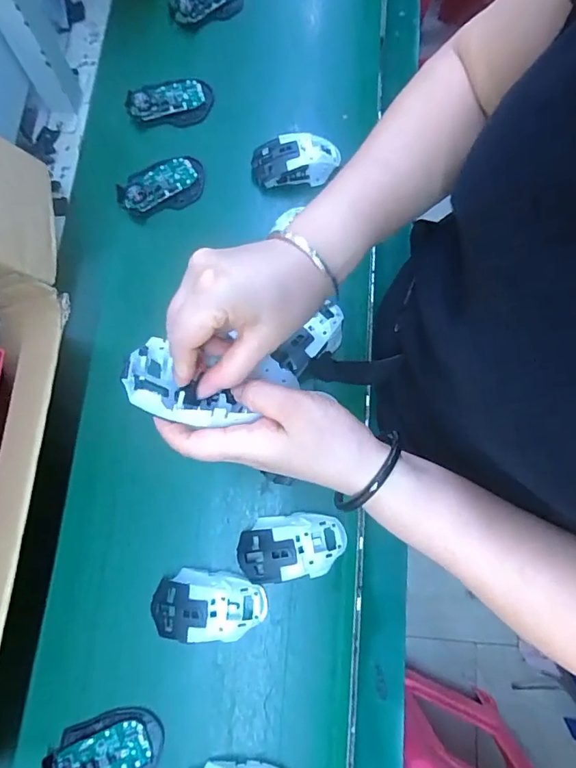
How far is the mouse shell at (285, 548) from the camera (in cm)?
49.4
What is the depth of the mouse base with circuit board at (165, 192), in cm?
60.5
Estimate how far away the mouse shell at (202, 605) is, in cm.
47.9
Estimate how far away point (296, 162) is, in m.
0.584
